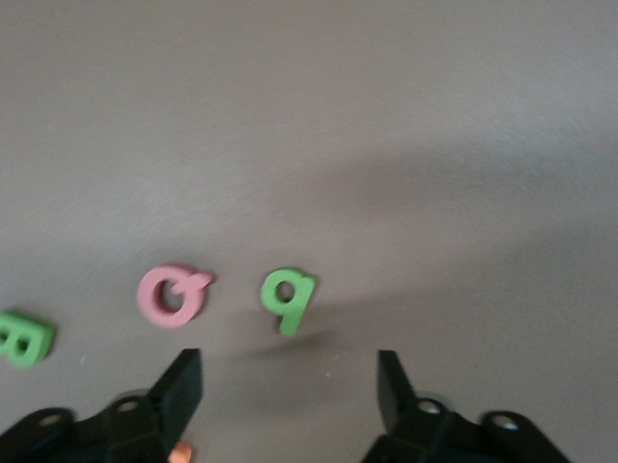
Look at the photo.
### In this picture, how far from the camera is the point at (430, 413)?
Approximately 10.6 cm

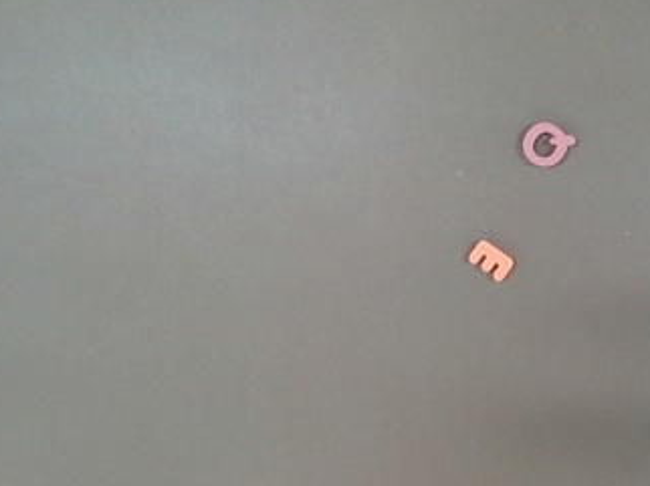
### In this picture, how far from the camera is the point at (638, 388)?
Approximately 59.1 cm

